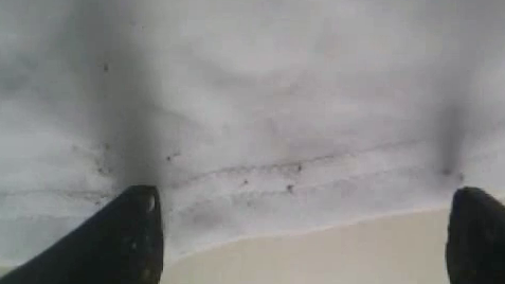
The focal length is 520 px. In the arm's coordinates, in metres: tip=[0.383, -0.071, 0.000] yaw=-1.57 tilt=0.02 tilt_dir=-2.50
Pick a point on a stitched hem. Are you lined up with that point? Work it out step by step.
Stitched hem: at (287, 185)
Spot straight below the gripper: (301, 173)
Offset right in the image ≈ -0.004 m
Offset up in the image ≈ -0.004 m
Image right, in the arm's axes = (cos(yaw), sin(yaw)) = (cos(-1.57), sin(-1.57)) = (0.001, -1.000)
Image up, in the arm's axes = (-sin(yaw), cos(yaw)) = (1.000, 0.001)
Move = offset right · image right + offset up · image up = -0.004 · (0.001, -1.000) + (-0.004) · (1.000, 0.001) = (-0.004, 0.004) m
New position = tip + move = (0.383, -0.071) + (-0.004, 0.004) = (0.379, -0.067) m
Length of the move = √((-0.004)² + 0.004²) = 0.006 m
Lined up (within 0.02 m)? 0.006 < 0.02, so yes
